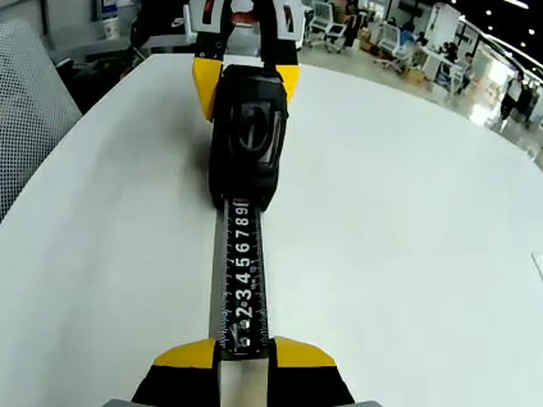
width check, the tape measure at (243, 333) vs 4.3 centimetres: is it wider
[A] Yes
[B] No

[B]

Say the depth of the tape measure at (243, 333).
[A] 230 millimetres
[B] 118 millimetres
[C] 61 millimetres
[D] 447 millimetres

[B]

